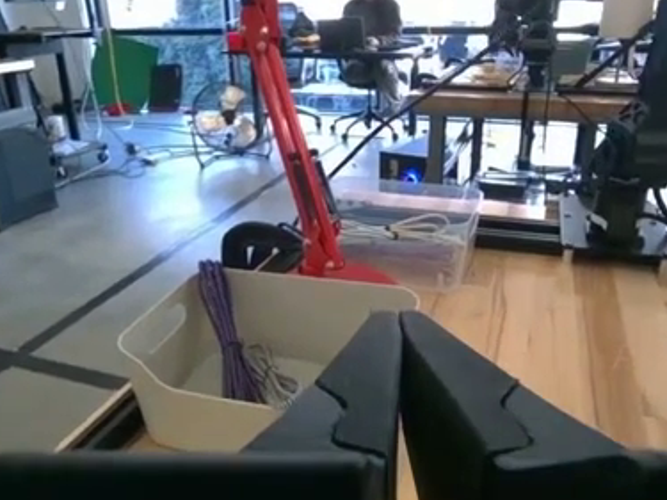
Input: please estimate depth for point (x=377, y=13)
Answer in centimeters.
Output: 358.8 centimeters
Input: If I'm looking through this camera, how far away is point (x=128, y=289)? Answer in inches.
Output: 98.2 inches
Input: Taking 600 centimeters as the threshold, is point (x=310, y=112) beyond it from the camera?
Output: no
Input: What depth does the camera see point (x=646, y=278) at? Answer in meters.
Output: 0.640 meters
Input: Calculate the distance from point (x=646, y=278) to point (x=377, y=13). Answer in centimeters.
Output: 331.8 centimeters
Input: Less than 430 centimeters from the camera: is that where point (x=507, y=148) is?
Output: yes
